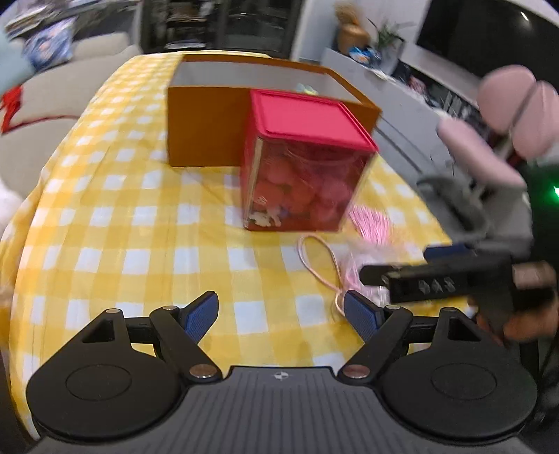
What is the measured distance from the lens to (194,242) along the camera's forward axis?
0.254 meters

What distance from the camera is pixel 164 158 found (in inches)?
13.04

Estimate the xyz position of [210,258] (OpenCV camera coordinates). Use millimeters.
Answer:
(-68, 24, 246)

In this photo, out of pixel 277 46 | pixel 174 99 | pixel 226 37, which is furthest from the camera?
pixel 277 46

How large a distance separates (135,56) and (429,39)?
1.863m

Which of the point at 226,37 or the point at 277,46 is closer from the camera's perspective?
the point at 226,37

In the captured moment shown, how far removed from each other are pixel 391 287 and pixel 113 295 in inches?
8.96

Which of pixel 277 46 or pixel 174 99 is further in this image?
pixel 277 46

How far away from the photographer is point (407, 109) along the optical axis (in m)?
1.526

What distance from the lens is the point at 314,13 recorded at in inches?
78.50

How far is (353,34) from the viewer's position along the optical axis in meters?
1.840

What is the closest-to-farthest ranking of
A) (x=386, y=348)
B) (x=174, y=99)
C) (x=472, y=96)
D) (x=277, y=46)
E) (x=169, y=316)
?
(x=386, y=348) < (x=169, y=316) < (x=174, y=99) < (x=472, y=96) < (x=277, y=46)

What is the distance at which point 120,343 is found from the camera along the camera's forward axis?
0.063 meters

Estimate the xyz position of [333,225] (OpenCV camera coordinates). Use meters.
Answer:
(0.061, -0.009, 0.295)

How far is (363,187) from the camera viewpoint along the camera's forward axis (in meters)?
0.375

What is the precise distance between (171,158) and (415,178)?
1.078 metres

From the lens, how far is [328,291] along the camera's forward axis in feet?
0.815

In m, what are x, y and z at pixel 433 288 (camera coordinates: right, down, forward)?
(0.095, 0.034, 0.141)

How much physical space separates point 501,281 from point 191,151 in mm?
345

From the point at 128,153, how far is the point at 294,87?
33.6 centimetres

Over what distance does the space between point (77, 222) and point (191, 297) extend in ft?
0.568

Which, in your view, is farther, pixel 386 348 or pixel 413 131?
pixel 413 131

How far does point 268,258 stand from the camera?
0.854 ft
